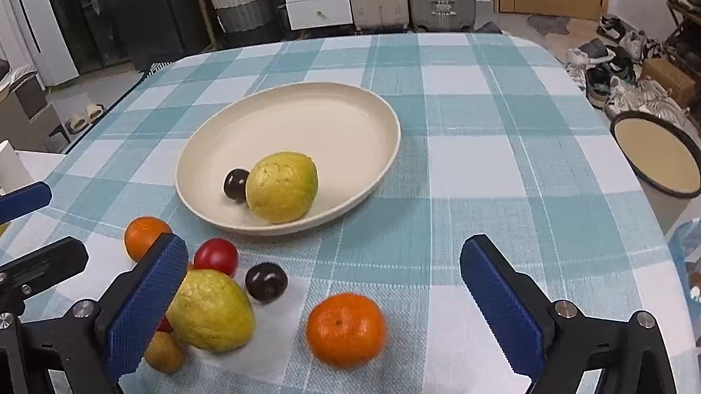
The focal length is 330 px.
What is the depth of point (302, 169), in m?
0.214
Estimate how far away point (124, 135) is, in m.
0.402
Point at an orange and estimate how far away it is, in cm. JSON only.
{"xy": [346, 330], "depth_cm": 13.9}
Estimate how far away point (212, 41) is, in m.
2.037
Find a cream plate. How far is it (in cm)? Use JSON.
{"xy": [346, 127], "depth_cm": 31.4}
